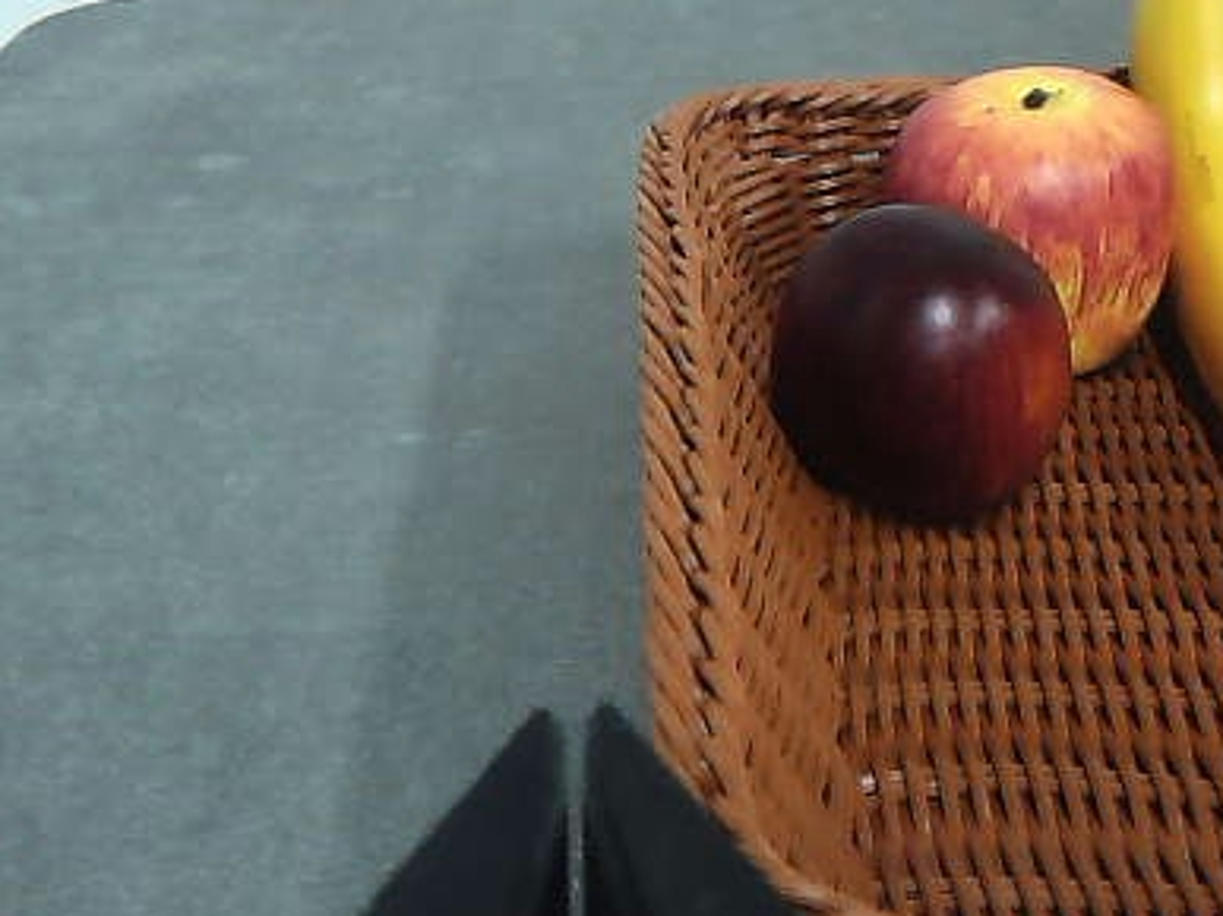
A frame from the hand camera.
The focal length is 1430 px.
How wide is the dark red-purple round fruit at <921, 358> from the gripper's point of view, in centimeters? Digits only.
6.2
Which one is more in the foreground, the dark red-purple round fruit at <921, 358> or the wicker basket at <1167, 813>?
wicker basket
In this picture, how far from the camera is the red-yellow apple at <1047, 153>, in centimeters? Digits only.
32.7
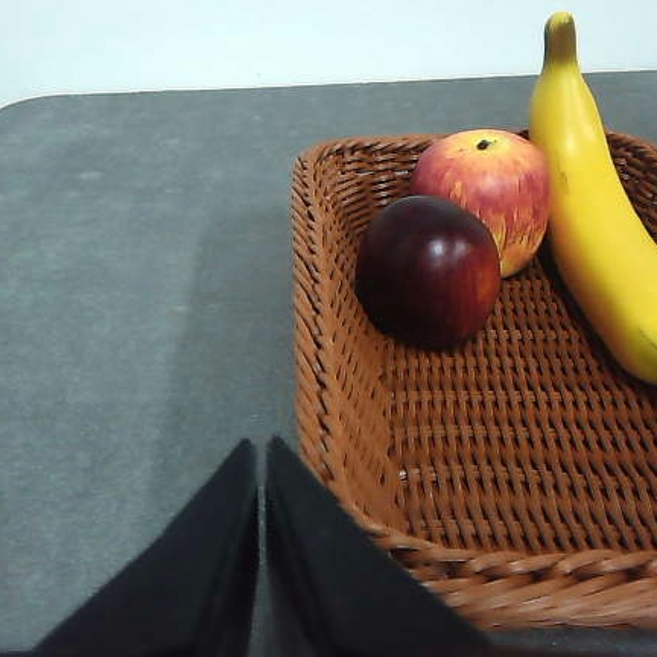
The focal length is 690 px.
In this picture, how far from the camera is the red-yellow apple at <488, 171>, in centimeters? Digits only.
32.7
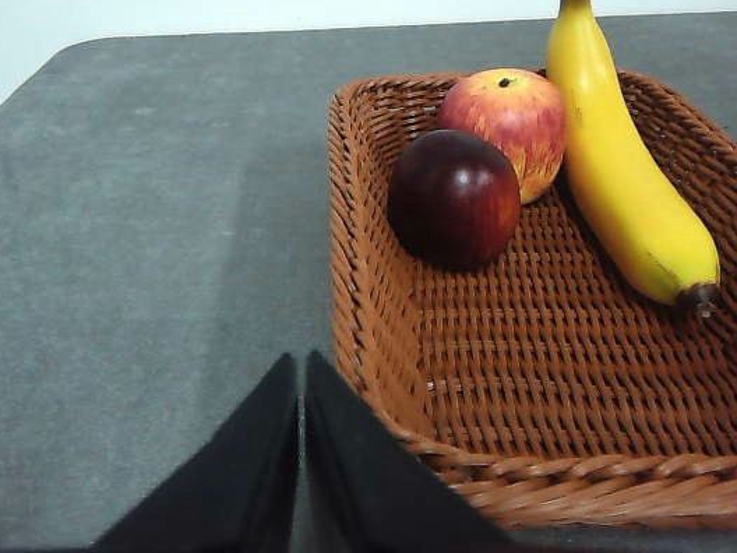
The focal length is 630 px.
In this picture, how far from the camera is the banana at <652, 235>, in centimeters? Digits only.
27.9
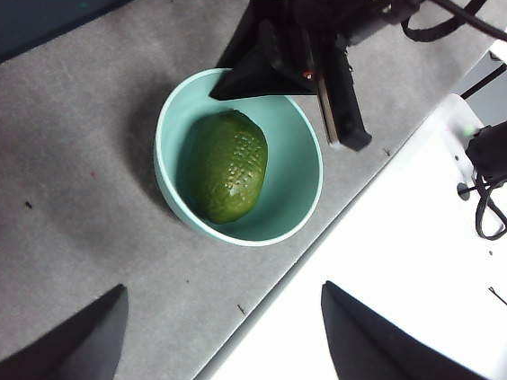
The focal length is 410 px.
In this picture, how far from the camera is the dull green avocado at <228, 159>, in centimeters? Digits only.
25.9
